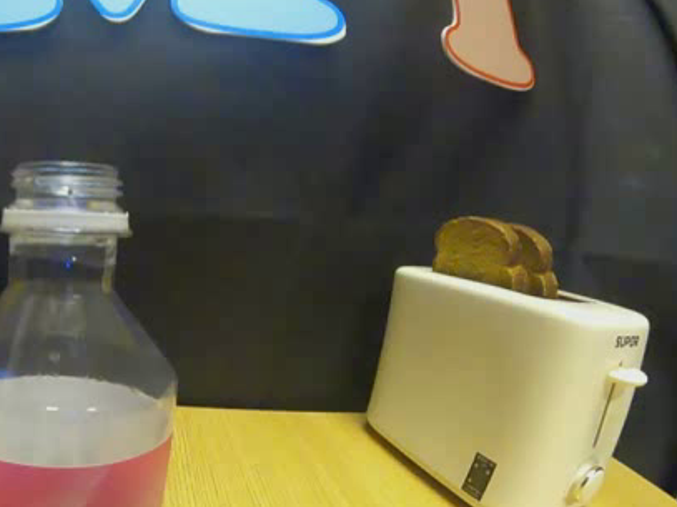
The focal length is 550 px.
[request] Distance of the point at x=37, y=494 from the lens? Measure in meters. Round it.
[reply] Approx. 0.08 meters.
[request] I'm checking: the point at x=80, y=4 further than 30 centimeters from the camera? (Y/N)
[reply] Y.
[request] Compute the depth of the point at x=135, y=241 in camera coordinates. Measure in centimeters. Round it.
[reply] Approx. 41 centimeters.
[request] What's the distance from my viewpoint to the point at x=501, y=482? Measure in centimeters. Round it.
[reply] Approx. 32 centimeters.
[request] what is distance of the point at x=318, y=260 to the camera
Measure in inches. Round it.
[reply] Approx. 19 inches.
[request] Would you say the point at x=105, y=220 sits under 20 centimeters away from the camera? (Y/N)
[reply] Y.
